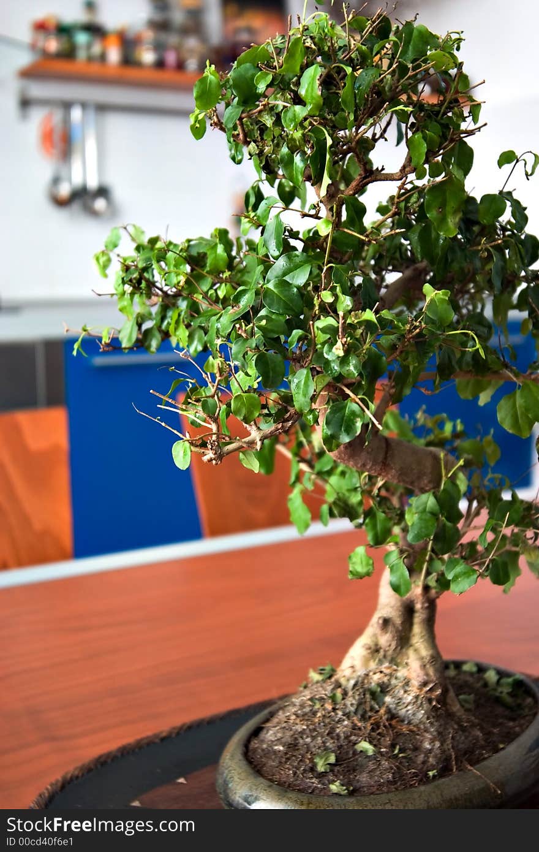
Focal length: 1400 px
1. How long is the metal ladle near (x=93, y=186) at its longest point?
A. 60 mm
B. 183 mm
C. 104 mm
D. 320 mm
D
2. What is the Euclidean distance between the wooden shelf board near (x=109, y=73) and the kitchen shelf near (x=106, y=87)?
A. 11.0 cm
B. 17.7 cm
A
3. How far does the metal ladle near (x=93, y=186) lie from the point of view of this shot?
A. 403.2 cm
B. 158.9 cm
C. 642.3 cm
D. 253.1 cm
A
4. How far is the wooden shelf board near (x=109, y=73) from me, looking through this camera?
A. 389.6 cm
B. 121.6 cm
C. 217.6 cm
A
